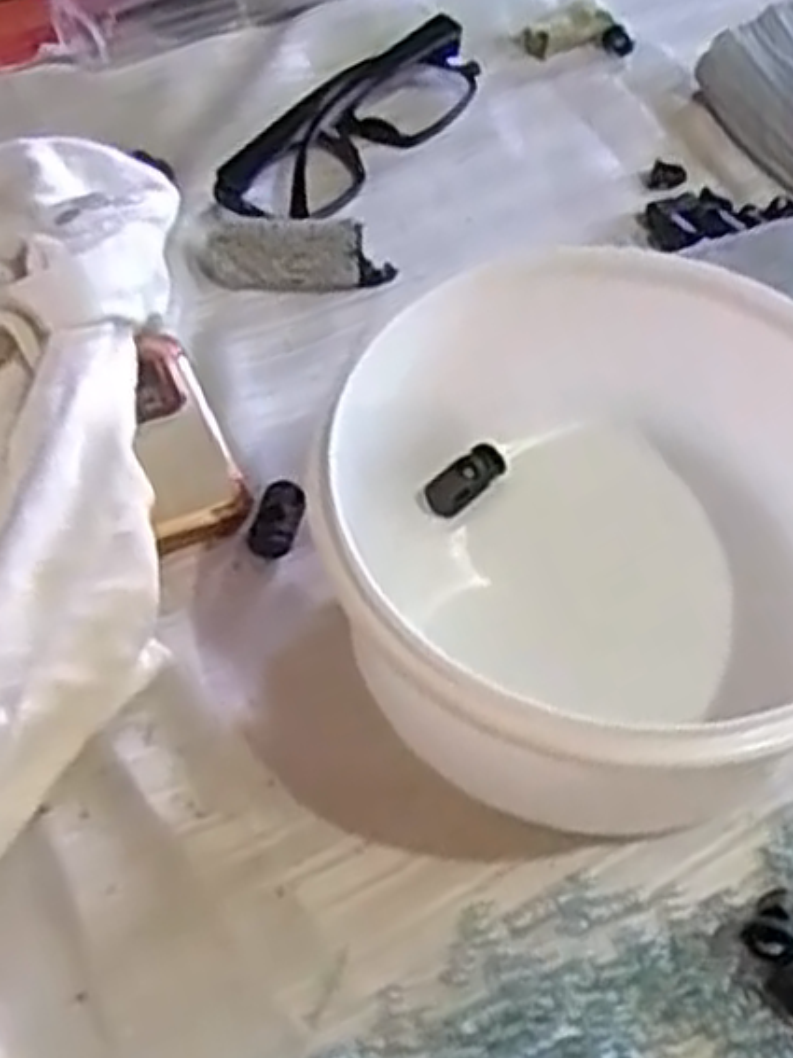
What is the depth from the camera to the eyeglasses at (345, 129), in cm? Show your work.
Edges: (223, 211), (460, 23)
Physical span across the line of sight ≈ 12.4 cm
Span in the image = sqrt((460 - 223)^2 + (211 - 23)^2) = 303 px
Focal length ≈ 1380 px
Depth = focal length * physical span / span in the image = 1380 * 12.4 / 303 = 56.5 cm
